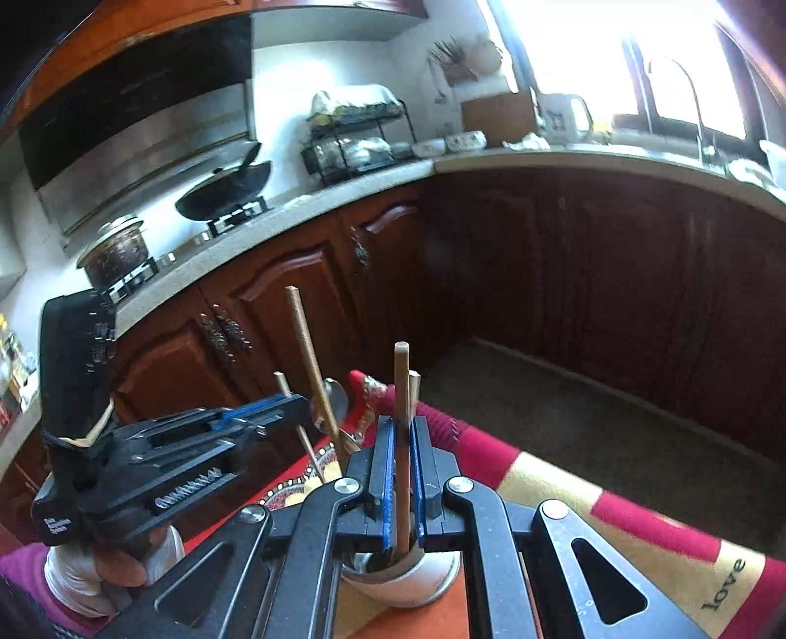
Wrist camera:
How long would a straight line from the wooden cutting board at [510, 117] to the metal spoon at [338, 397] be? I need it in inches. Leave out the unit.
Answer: 54.7
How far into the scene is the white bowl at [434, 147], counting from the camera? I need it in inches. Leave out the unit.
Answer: 41.9
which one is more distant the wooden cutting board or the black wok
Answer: wooden cutting board
